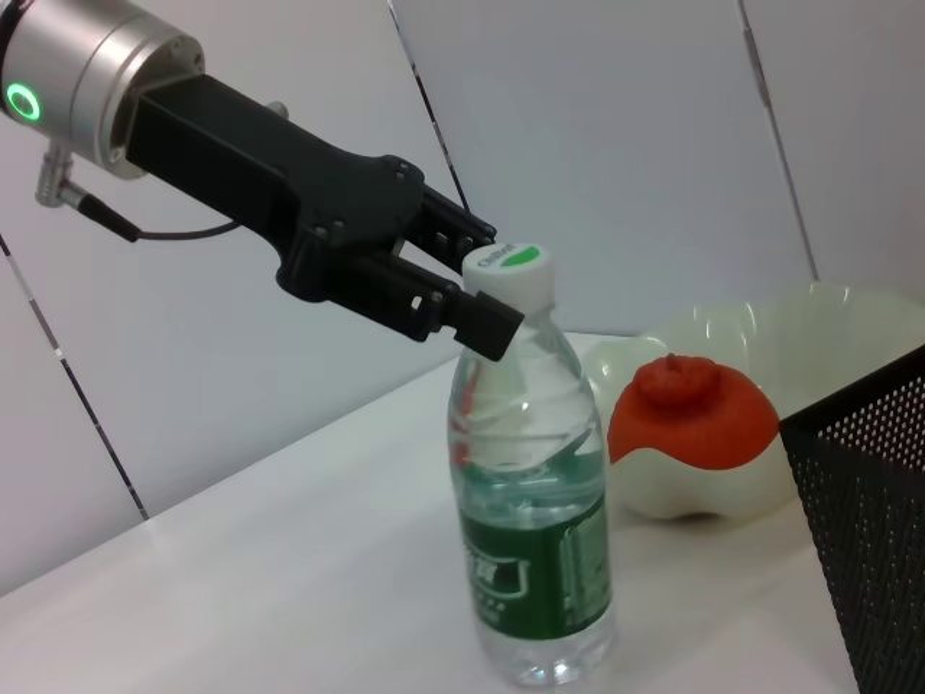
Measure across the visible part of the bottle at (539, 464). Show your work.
True size ≈ 6.0 cm
Opposite edges: (451, 471), (602, 459)
Size in the image = √((602 - 451)² + (471 - 459)²) = 151 px
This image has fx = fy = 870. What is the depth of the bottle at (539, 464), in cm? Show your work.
Distance from the camera = focal length · true size / size in the image = 870 · 6.0 / 151 = 34.6 cm
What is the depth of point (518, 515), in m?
0.336
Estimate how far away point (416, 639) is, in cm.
43.4
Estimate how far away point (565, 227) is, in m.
0.770
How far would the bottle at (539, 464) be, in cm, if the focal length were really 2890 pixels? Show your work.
Distance from the camera = focal length · true size / size in the image = 2890 · 6.0 / 151 = 114.8 cm
